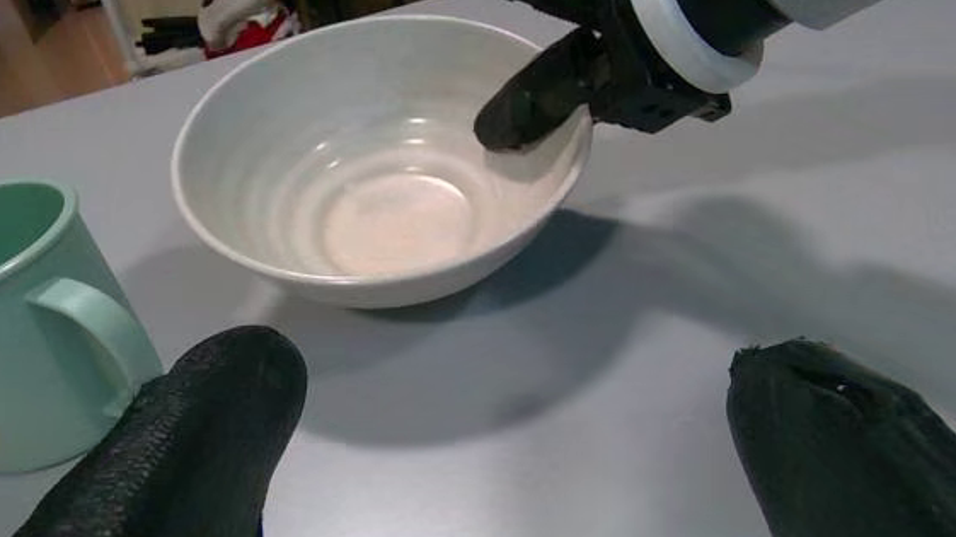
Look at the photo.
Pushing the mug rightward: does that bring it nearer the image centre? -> yes
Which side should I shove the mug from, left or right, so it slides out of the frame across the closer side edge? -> right
